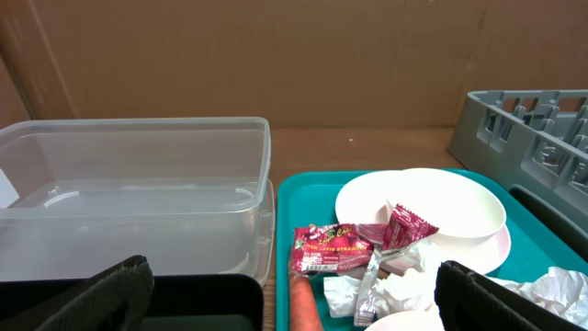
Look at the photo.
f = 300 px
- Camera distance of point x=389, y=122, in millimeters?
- 611 mm
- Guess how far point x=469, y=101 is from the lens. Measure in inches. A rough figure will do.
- 19 in
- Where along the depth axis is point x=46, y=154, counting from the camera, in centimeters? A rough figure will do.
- 39 cm
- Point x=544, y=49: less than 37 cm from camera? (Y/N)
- N
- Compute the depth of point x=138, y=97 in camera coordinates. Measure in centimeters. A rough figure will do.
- 59 cm
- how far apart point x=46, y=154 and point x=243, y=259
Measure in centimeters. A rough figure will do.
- 31 cm
